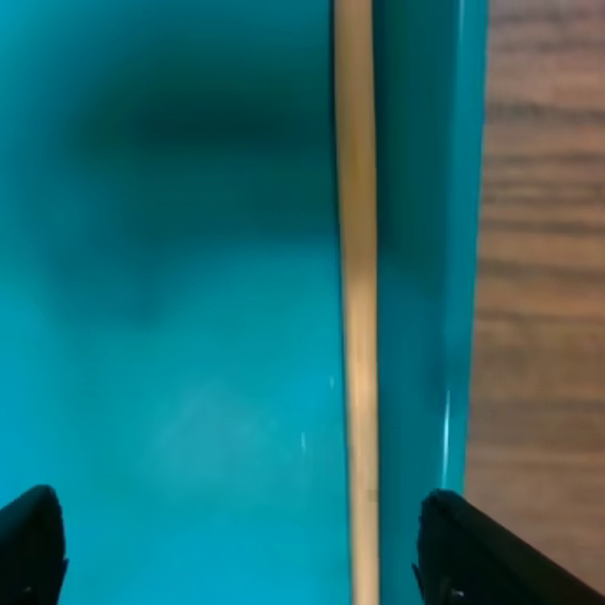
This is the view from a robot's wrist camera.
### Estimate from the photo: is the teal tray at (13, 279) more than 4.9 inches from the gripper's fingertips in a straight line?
No.

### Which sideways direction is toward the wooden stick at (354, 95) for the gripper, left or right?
right

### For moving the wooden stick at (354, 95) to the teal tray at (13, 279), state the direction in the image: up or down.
down

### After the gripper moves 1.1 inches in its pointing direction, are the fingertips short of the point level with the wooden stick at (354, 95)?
Yes.

